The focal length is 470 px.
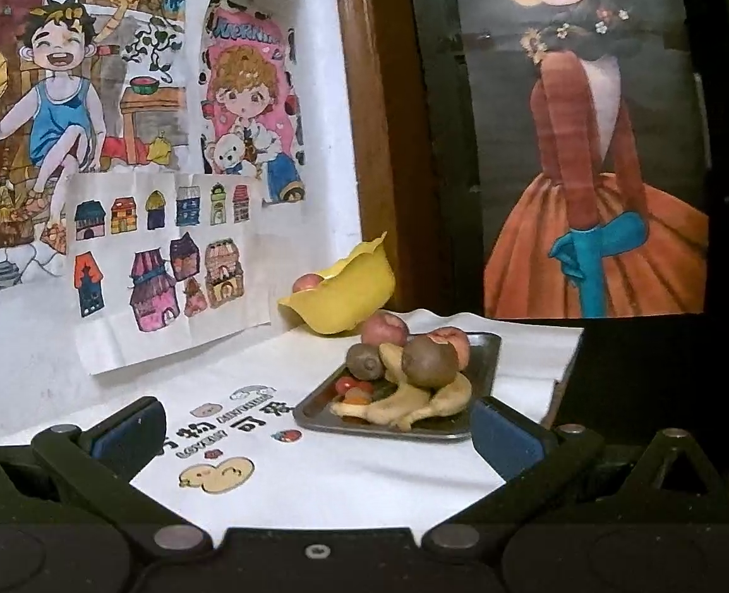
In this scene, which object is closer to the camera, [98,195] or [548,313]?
[98,195]

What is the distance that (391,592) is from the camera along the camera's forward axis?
4.8 centimetres

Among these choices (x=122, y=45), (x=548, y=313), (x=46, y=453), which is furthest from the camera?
(x=548, y=313)

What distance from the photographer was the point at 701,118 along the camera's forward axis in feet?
2.875

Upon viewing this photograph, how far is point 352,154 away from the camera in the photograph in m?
0.935

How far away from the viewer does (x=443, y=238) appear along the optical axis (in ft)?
3.642

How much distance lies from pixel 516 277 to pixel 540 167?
0.263 metres

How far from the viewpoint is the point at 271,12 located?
0.776m

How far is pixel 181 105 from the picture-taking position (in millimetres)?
632

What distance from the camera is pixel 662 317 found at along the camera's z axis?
100.7 cm

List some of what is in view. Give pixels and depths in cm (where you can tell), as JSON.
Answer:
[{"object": "yellow bowl", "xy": [345, 298], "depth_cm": 74.6}, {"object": "metal tray", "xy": [487, 351]}]

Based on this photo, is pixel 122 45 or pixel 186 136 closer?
pixel 122 45

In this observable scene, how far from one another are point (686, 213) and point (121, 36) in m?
1.204

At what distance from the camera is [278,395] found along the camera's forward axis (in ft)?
1.879

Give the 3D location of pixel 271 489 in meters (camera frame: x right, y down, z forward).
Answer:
(-0.076, 0.164, 0.373)

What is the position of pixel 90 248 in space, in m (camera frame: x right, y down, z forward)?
(-0.345, -0.060, 0.526)

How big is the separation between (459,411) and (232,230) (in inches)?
18.58

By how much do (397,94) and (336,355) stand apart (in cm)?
56.3
